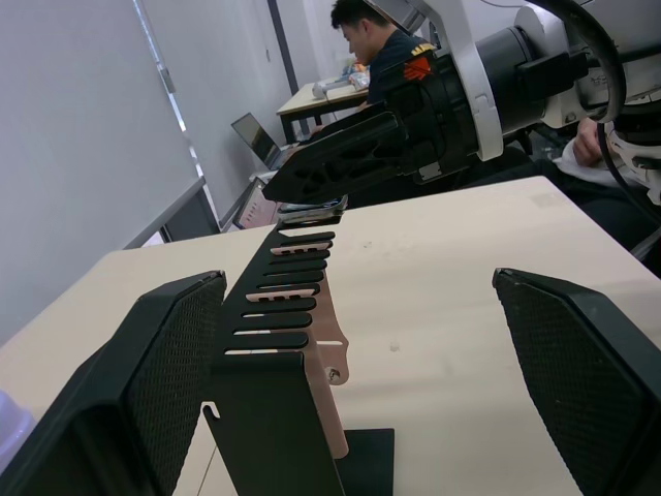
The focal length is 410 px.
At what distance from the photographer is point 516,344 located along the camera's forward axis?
97 millimetres

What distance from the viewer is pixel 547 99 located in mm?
187

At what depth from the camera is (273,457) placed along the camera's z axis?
0.17m

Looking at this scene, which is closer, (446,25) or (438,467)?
(446,25)

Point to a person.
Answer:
[376, 40]

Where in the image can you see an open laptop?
(259, 141)

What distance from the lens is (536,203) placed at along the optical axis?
0.57 meters

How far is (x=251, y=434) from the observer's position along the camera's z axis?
163mm

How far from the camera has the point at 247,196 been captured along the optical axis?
0.99 metres

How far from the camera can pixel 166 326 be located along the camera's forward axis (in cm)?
7.0

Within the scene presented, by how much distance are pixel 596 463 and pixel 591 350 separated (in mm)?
19

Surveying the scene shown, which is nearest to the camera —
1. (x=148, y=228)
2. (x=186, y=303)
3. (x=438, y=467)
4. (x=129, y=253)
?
(x=186, y=303)

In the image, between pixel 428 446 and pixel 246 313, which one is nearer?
pixel 246 313

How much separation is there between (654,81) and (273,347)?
0.21 meters

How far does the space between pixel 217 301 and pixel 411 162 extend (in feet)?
0.40

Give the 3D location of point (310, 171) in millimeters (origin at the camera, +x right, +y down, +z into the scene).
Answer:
(-9, -34, 179)

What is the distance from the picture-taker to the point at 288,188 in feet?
0.62

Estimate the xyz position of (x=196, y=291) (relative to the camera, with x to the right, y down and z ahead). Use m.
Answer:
(-0.028, 0.009, 0.085)

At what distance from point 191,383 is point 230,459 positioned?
0.11 meters
